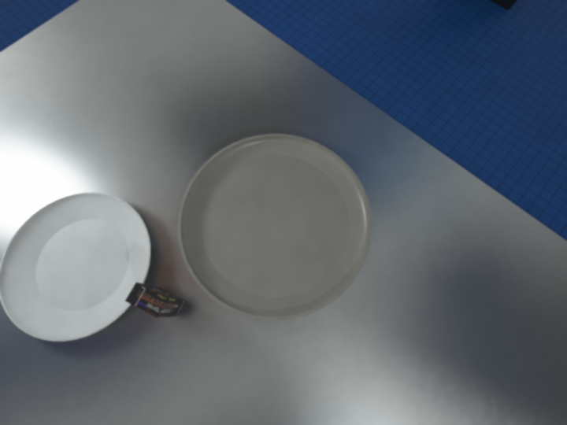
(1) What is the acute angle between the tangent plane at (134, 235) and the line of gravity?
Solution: 70°
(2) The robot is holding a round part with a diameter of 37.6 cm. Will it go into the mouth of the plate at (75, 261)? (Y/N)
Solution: N
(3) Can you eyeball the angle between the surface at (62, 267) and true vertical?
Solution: 90°
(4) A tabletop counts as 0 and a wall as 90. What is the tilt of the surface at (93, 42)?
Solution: 0°
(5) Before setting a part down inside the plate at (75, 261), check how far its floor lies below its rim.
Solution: 1.6 cm
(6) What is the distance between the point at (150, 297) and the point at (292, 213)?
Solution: 21.0 cm
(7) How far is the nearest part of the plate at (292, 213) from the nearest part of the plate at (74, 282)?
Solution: 3.8 cm
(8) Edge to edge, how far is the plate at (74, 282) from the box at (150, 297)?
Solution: 1.3 cm
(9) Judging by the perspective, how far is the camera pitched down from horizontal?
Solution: 72°
